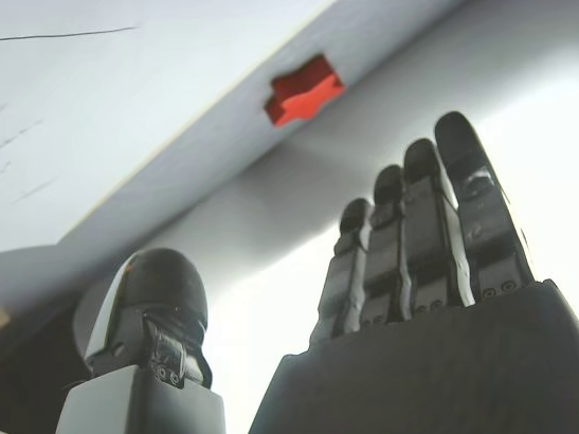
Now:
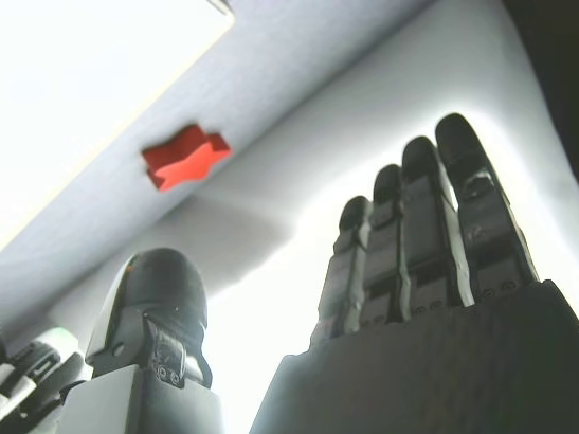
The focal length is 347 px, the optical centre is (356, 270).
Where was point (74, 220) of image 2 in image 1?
[194, 152]
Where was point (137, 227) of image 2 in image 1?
[229, 172]
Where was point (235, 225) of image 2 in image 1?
[323, 174]
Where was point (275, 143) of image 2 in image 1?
[372, 88]
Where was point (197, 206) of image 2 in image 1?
[286, 154]
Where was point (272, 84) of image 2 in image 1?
[394, 18]
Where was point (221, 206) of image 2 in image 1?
[310, 154]
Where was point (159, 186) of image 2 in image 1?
[275, 122]
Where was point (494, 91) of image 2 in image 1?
out of view
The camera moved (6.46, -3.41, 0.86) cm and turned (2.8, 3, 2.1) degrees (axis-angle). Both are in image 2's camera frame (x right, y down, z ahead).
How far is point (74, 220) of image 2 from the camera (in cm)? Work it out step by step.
In image 1: (194, 152)
Lens distortion: small
Corrected for the turn = (194, 152) rotated by (-2.8, -3, -2.1) degrees = (170, 174)
Shift in x = 170 - 74 = 96 px
Pixels from centre = 170 - 356 = -186 px
Depth = (focal length * move right - pixels from centre * move ahead) / shift = (347 * 6.46 - (-186) * 0.86) / 96 = (2241.62 - (-159.96)) / 96 = 2401.58 / 96 = 25.0 cm
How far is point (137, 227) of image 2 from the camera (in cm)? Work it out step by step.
In image 1: (229, 172)
Lens distortion: small
Corrected for the turn = (229, 172) rotated by (-2.8, -3, -2.1) degrees = (206, 193)
Shift in x = 206 - 137 = 69 px
Pixels from centre = 206 - 356 = -150 px
Depth = (focal length * move right - pixels from centre * move ahead) / shift = (347 * 6.46 - (-150) * 0.86) / 69 = (2241.62 - (-129)) / 69 = 2370.62 / 69 = 34.4 cm
